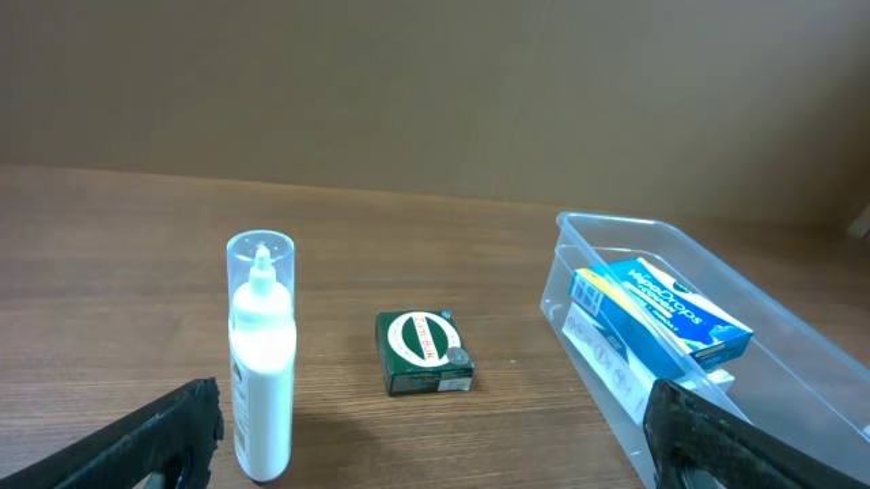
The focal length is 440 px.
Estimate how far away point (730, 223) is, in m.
0.737
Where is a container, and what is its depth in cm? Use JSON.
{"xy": [597, 356], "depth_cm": 34.2}
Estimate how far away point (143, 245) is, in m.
0.419
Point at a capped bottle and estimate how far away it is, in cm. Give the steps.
Position in the image: (261, 360)
Endpoints: (230, 357), (295, 356)
Size in pixels = √((295 − 230)² + (357 − 356)²) = 65 px
Physical size ≈ 2.9 cm
Distance from the camera = focal length × physical size / size in pixels = 440 × 2.9 / 65 = 19.6 cm
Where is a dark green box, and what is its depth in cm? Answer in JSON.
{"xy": [424, 352], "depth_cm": 32.3}
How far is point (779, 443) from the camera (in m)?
0.066
